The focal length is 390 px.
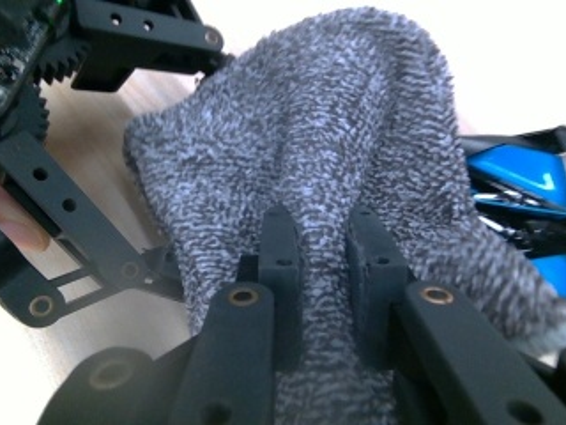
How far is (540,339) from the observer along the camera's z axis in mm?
83

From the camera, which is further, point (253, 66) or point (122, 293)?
point (122, 293)

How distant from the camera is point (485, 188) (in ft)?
0.442

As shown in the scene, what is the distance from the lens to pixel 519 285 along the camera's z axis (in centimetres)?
8.5

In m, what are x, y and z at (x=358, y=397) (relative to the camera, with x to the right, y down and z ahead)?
(0.015, 0.036, 0.075)

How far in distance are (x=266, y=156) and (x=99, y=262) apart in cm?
5.3

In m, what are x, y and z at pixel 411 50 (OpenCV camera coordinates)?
(0.035, -0.044, 0.104)

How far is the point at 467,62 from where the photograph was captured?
187mm

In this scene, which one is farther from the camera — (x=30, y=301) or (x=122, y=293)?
(x=122, y=293)

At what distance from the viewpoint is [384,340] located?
75mm

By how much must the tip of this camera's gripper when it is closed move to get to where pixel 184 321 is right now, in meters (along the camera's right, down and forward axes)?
(-0.046, 0.033, 0.033)

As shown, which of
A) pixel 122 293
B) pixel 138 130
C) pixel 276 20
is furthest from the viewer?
pixel 276 20

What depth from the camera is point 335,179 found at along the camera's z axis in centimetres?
9.3

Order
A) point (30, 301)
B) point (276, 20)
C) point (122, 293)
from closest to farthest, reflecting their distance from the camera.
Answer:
point (30, 301) → point (122, 293) → point (276, 20)

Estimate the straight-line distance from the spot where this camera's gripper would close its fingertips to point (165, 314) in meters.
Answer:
0.070

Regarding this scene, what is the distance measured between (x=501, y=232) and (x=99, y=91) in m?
0.161

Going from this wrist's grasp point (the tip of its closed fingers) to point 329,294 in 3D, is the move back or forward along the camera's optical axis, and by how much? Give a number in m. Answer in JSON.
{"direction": "back", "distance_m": 0.029}

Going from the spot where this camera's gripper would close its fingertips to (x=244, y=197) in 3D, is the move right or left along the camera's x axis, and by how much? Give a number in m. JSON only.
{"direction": "left", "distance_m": 0.018}

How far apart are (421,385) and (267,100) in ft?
0.268

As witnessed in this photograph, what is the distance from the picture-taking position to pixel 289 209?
9.3 cm

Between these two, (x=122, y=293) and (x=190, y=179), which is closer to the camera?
(x=190, y=179)

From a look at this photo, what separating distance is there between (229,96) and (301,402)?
8.5 centimetres

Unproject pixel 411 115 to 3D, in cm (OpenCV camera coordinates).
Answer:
(3.4, -2.5, 10.1)

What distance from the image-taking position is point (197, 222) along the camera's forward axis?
0.095 meters

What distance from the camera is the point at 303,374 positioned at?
0.253 feet

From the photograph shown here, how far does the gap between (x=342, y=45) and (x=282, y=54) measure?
1.8cm

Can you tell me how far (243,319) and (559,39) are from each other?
8.64 inches
